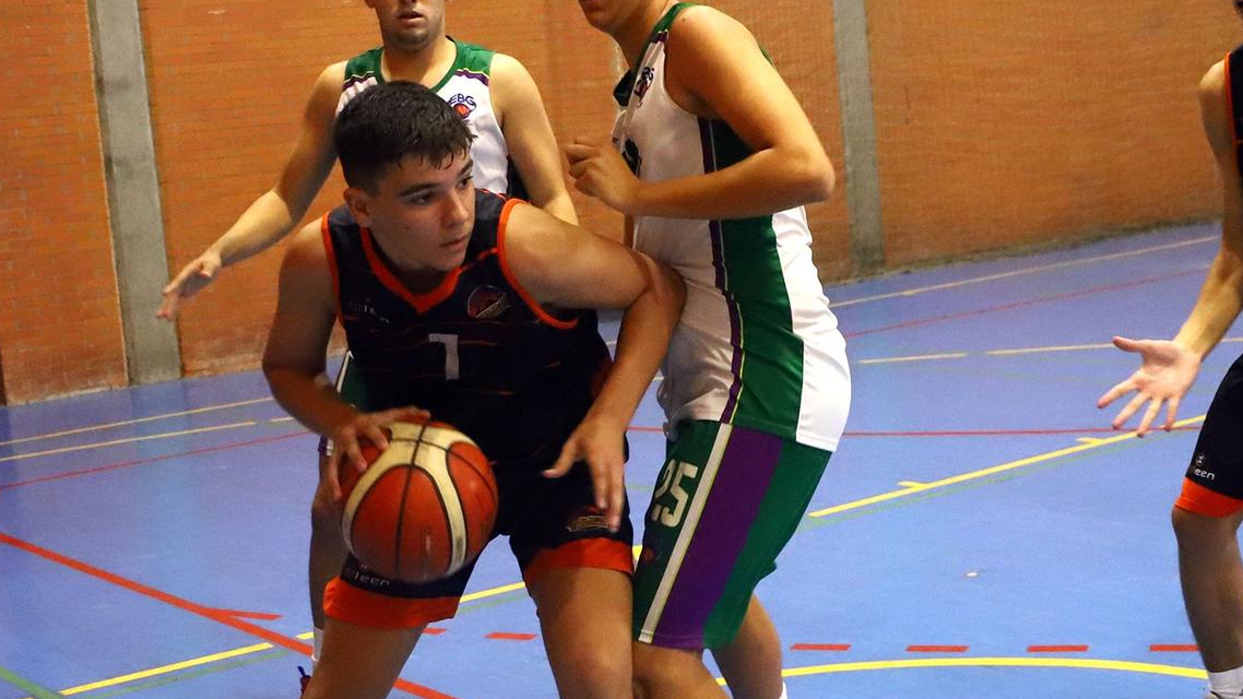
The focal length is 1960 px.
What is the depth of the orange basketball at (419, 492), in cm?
339.5
